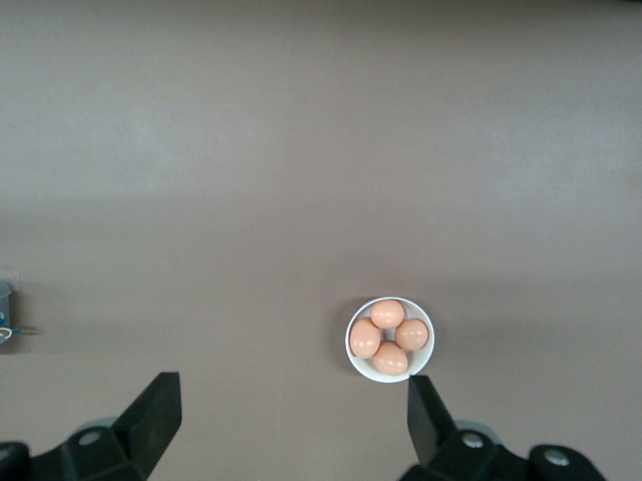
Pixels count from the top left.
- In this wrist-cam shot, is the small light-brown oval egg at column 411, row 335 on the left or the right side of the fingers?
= right
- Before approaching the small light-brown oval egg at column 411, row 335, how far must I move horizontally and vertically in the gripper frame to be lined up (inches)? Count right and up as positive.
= [5.2, -4.1]
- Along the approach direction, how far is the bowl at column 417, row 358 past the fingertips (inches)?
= 13.7
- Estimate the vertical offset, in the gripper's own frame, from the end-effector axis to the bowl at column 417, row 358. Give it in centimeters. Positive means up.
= -14.0
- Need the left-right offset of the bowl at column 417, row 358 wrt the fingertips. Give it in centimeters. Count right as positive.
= 14.3
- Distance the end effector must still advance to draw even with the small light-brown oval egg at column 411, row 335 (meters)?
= 0.343
